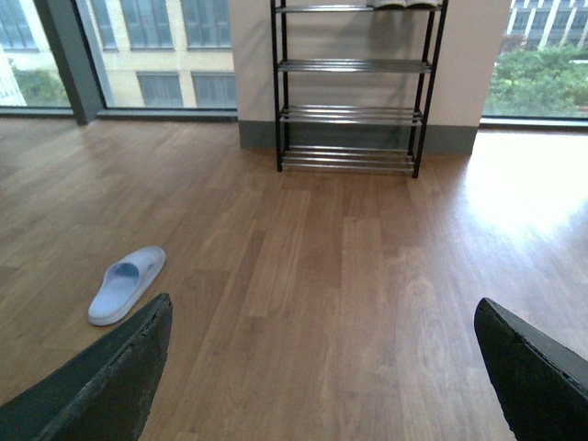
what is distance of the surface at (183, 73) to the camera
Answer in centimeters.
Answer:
188.3
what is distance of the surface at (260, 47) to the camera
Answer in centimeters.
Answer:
137.2
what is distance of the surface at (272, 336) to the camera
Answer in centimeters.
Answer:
73.9
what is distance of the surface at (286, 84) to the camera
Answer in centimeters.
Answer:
143.0
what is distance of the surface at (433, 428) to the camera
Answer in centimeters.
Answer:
58.1
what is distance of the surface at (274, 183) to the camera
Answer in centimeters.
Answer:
131.0
